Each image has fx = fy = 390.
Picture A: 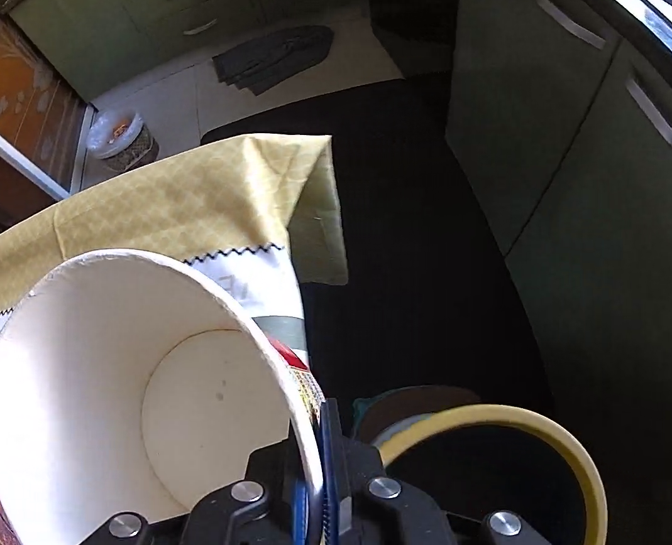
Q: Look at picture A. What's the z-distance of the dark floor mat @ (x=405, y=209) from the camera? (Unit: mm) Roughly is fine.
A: 1021
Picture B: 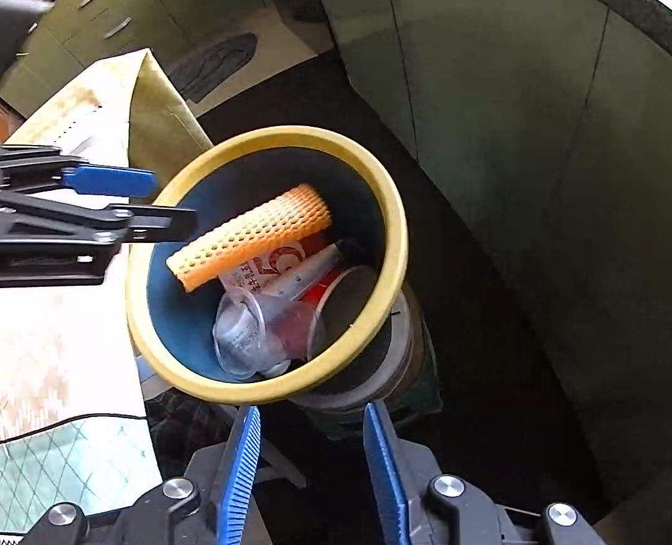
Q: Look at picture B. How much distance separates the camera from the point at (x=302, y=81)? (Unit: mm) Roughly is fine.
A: 1296
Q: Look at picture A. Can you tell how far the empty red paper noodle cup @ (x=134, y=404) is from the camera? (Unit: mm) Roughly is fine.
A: 161
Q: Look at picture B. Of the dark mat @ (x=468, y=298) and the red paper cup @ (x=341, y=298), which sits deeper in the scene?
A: dark mat
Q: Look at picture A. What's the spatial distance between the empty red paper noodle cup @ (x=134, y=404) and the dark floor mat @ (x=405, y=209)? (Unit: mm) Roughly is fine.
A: 934
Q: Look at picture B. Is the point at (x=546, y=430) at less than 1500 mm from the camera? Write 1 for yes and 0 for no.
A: 1
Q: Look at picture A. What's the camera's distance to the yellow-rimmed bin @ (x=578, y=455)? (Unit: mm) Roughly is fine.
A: 226
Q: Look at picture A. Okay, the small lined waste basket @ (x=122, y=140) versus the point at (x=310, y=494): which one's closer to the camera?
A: point at (x=310, y=494)
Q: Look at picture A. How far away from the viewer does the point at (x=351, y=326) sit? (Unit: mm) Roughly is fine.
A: 920
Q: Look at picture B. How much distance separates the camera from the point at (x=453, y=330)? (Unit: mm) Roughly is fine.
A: 830
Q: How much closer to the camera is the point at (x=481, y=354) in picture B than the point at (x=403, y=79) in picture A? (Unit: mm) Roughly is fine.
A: 449
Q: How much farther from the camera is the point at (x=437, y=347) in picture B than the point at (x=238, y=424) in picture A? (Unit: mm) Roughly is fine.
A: 673
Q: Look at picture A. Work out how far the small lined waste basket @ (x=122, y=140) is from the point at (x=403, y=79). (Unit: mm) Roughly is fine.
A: 979
